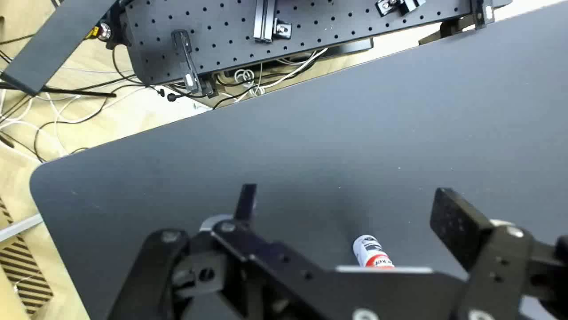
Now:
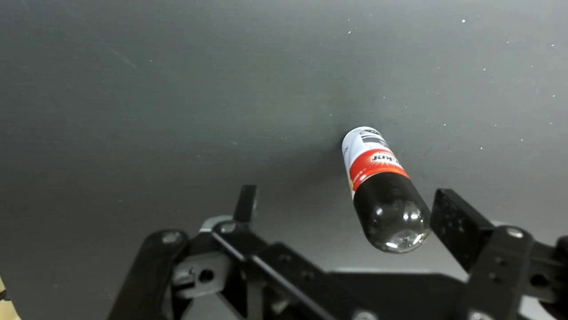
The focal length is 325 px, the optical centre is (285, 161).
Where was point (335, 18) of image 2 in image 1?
[330, 183]
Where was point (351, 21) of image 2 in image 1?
[339, 181]
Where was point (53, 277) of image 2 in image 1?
out of view
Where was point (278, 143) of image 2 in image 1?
[313, 258]
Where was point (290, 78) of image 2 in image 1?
[312, 219]
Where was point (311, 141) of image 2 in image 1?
[333, 251]
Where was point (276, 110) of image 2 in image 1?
[308, 239]
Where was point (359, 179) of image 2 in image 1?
hidden
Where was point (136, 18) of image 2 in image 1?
[215, 209]
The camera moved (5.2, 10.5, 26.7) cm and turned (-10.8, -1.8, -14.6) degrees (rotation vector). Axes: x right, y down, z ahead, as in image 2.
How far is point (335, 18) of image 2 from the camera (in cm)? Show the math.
Match in image 1: (330, 183)
Lens distortion: small
Without the rotation = (330, 183) rotated by (10.8, 1.8, 14.6) degrees = (341, 134)
Disparity in y = 134 - 18 = 116 px
Pixels from centre = 134 - 161 = -27 px
Depth = (focal length * move down - pixels from centre * move ahead) / disparity = (325 * 10.5 - (-27) * 26.7) / 116 = (3412.5 - (-720.9)) / 116 = 4133.4 / 116 = 35.6 cm
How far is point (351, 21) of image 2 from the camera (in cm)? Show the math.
Match in image 1: (339, 181)
Lens distortion: small
Without the rotation = (339, 181) rotated by (10.8, 1.8, 14.6) degrees = (351, 135)
Disparity in y = 135 - 21 = 114 px
Pixels from centre = 135 - 161 = -26 px
Depth = (focal length * move down - pixels from centre * move ahead) / disparity = (325 * 10.5 - (-26) * 26.7) / 114 = (3412.5 - (-694.2)) / 114 = 4106.7 / 114 = 36.0 cm
